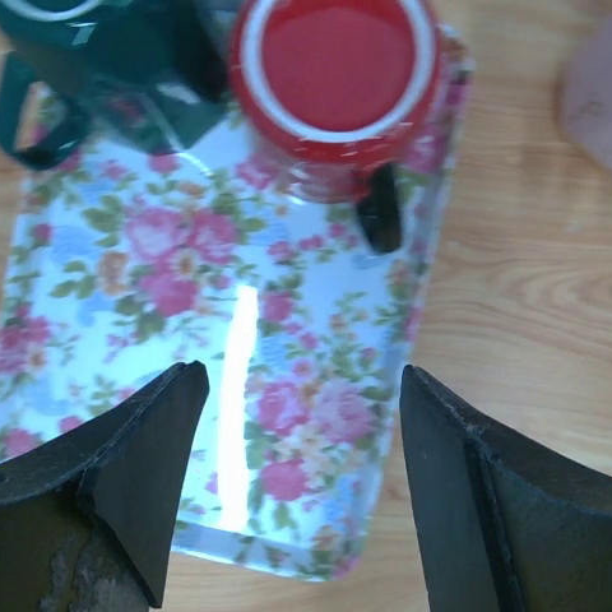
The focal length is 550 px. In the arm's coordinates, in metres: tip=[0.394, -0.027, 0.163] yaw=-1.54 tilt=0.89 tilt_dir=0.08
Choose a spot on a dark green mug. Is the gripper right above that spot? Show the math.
Dark green mug: at (109, 51)
Going straight down, the gripper lands at: (311, 342)
Offset right in the image ≈ -0.072 m
Offset up in the image ≈ 0.109 m
Image right, in the arm's axes = (cos(yaw), sin(yaw)) = (cos(-1.54), sin(-1.54)) = (0.031, -1.000)
Image up, in the arm's axes = (-sin(yaw), cos(yaw)) = (1.000, 0.031)
Move = offset right × image right + offset up × image up = -0.072 × (0.031, -1.000) + 0.109 × (1.000, 0.031) = (0.107, 0.075) m
Goal = tip + move = (0.394, -0.027) + (0.107, 0.075) = (0.501, 0.048) m
Distance to move = √(0.107² + 0.075²) = 0.131 m
Lined up (within 0.02 m)? 0.131 ≥ 0.02, so no
